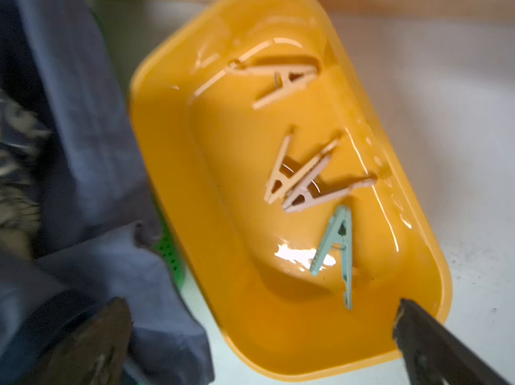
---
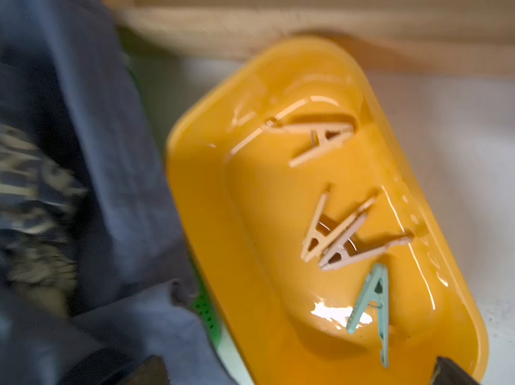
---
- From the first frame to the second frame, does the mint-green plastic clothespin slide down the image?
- yes
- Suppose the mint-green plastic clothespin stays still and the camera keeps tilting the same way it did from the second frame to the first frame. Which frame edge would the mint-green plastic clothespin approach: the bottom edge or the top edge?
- the top edge
